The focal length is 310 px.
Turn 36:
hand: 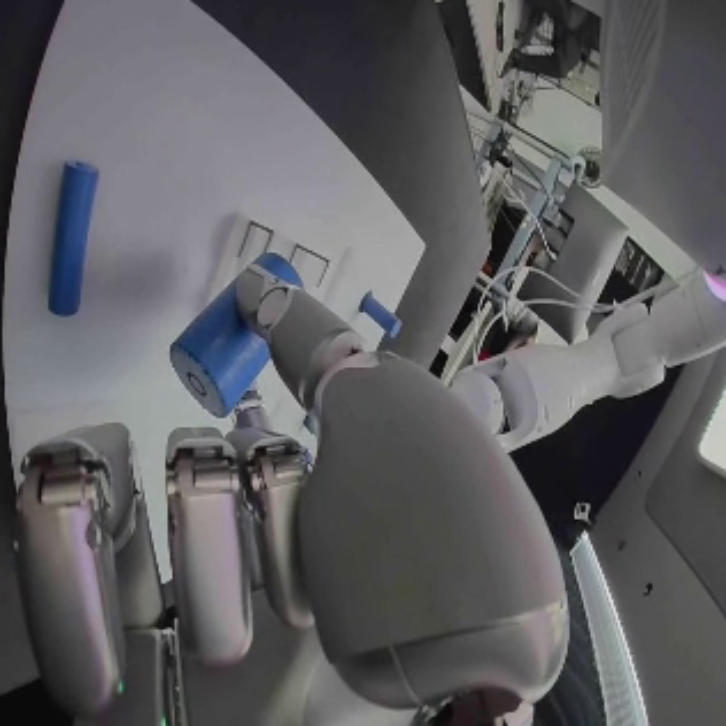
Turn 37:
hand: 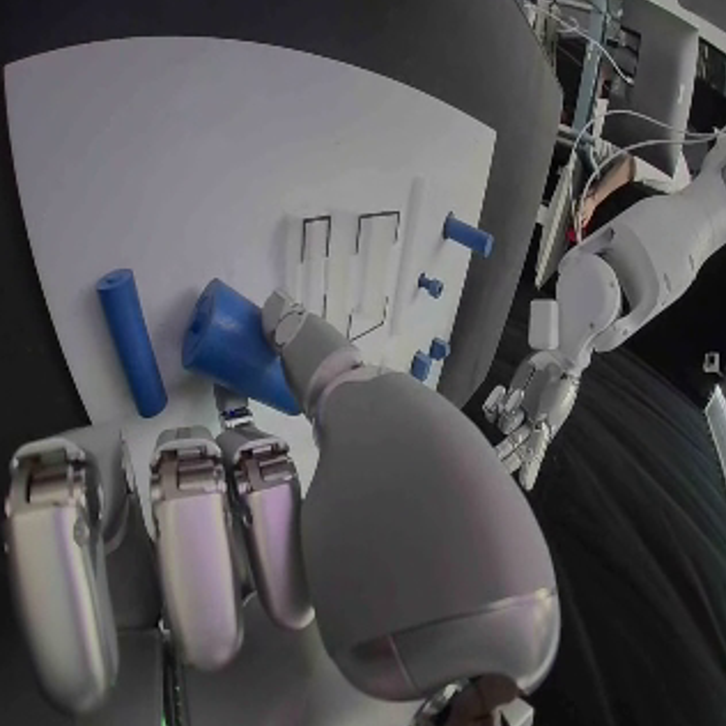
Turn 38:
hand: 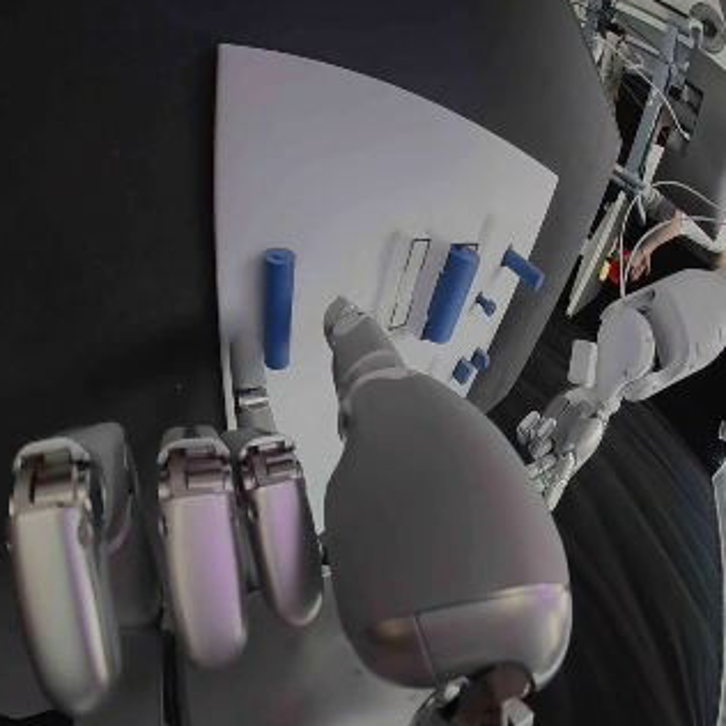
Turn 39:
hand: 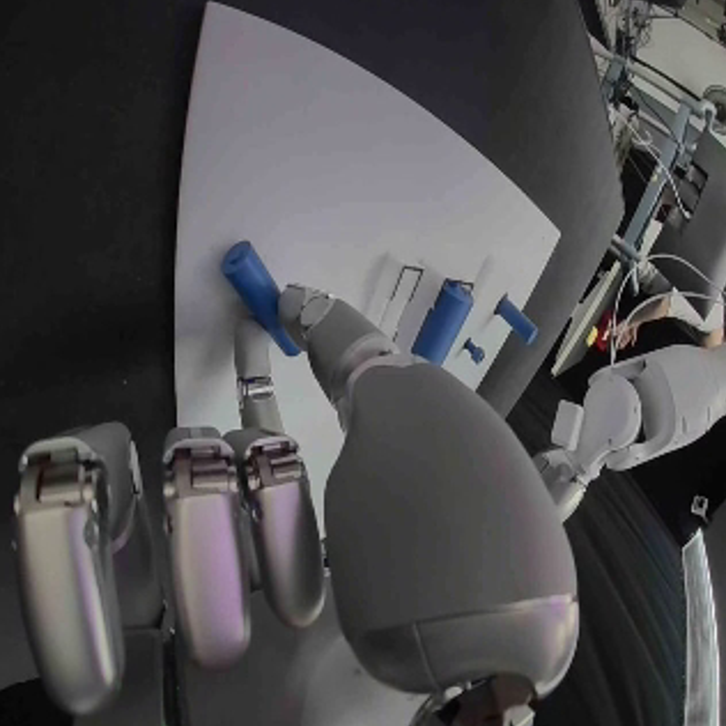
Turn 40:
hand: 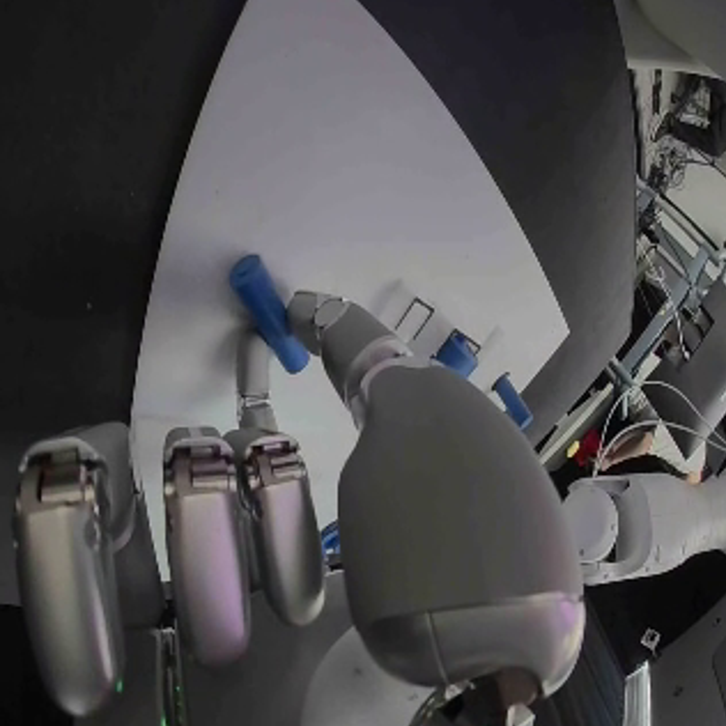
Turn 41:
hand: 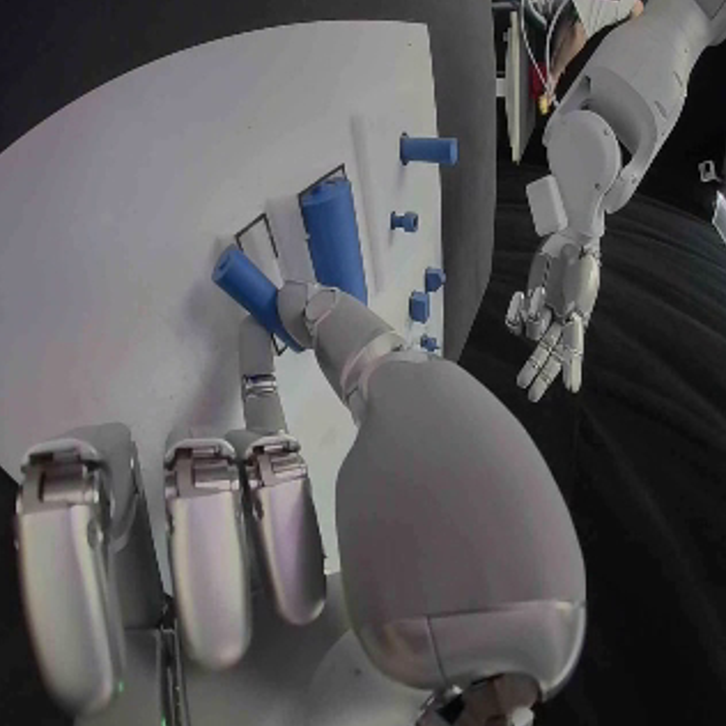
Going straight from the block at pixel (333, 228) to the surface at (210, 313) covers 6.8 cm.
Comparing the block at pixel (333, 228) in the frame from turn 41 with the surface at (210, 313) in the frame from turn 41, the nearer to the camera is the surface at (210, 313) in the frame from turn 41.
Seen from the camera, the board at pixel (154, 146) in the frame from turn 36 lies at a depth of 10.7 cm.
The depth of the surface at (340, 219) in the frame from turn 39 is 14.1 cm.
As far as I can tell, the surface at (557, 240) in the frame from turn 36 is 136.8 cm from the camera.
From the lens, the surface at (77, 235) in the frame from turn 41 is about 7.3 cm away.
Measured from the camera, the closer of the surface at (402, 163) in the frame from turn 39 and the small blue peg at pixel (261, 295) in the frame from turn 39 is the small blue peg at pixel (261, 295) in the frame from turn 39.
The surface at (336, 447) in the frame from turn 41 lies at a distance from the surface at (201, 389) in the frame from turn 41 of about 13.2 cm.
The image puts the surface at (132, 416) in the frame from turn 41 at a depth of 10.1 cm.
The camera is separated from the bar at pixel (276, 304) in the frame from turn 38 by 13.6 cm.
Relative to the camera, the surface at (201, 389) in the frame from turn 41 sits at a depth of 12.9 cm.
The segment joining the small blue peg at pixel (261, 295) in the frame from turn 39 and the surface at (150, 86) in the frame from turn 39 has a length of 7.4 cm.
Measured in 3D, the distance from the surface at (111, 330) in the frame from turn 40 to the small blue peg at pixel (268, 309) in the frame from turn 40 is 6.7 cm.
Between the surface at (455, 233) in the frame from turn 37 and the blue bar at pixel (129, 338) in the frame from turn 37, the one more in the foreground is the blue bar at pixel (129, 338) in the frame from turn 37.
